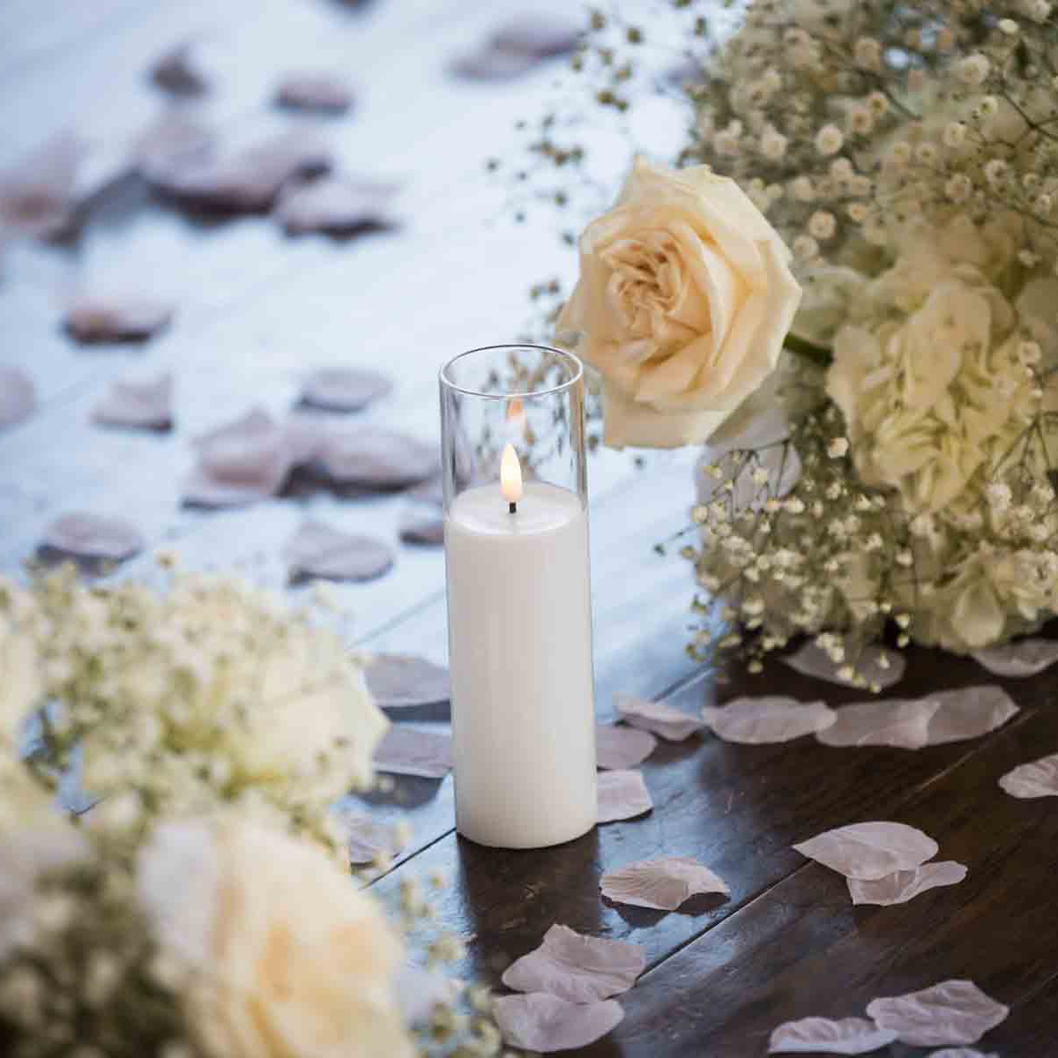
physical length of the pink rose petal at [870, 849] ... 2.0 in
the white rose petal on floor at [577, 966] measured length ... 1.9 in
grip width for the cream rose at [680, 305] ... 4.0 in
